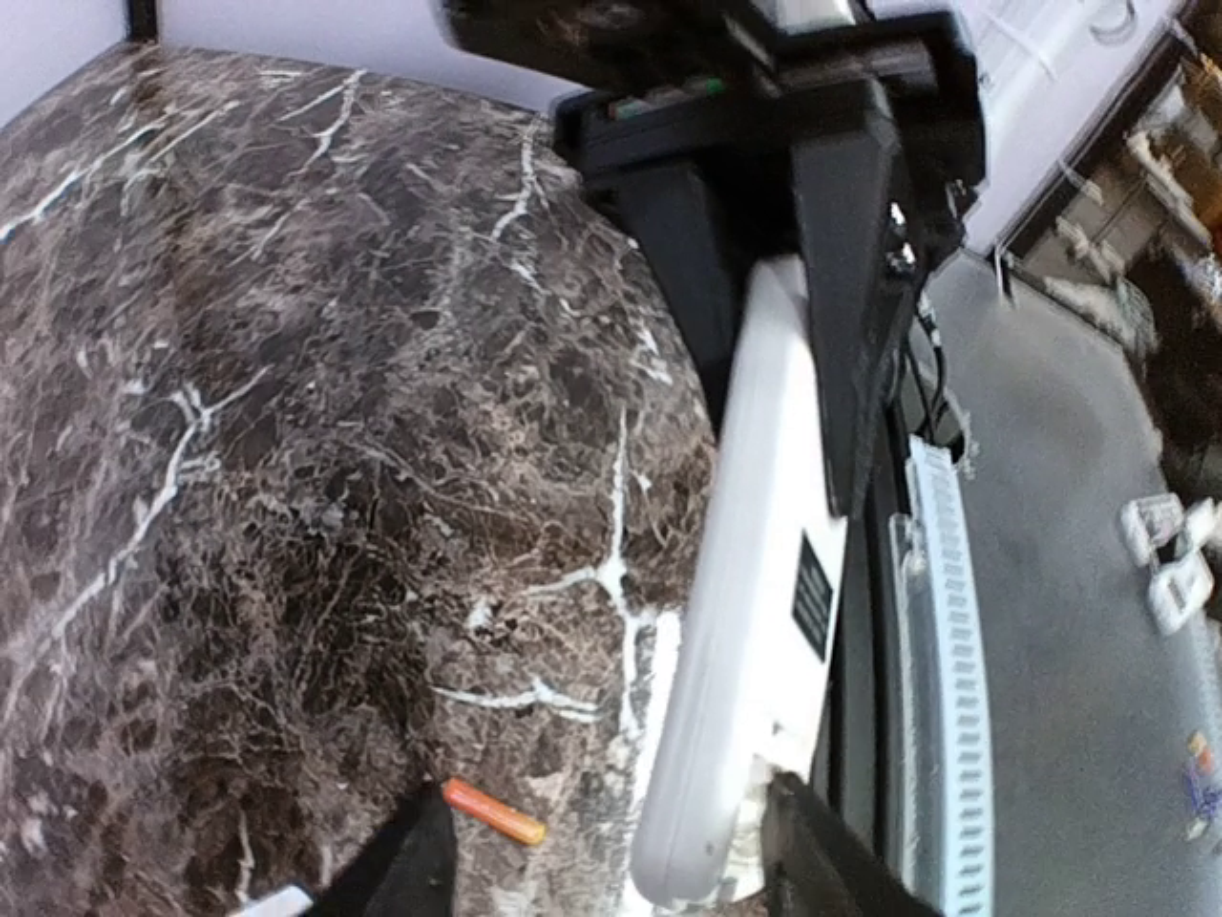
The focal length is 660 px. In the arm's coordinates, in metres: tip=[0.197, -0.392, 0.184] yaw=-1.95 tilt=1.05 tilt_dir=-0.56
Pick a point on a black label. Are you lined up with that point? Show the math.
Black label: pixel (812, 593)
Spot straight below the gripper: (610, 808)
Error right in the picture ≈ 0.036 m
Error up in the picture ≈ 0.036 m
Picture right, in the arm's axes = (cos(yaw), sin(yaw)) = (cos(-1.95), sin(-1.95)) = (-0.370, -0.929)
Picture up, in the arm's axes = (-sin(yaw), cos(yaw)) = (0.929, -0.370)
Move = error right × picture right + error up × picture up = 0.036 × (-0.370, -0.929) + 0.036 × (0.929, -0.370) = (0.020, -0.047) m
New position = tip + move = (0.197, -0.392) + (0.020, -0.047) = (0.217, -0.439) m
Distance to move = √(0.020² + (-0.047)²) = 0.051 m
Lined up (within 0.02 m)? 0.051 ≥ 0.02, so no
